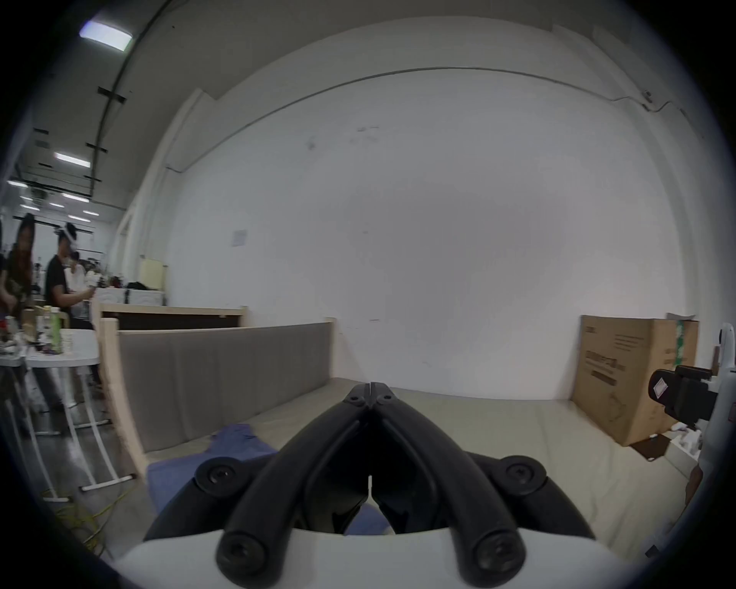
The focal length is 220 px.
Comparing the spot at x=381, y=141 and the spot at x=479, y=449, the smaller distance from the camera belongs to the spot at x=479, y=449.
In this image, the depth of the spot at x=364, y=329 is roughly 1.3 m.
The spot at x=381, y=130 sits 1.4 m from the camera.
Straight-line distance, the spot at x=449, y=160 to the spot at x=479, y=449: 1.6 m.
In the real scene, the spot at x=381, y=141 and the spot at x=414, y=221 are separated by 0.7 m, point to point.
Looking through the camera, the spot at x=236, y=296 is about 1.8 m away.
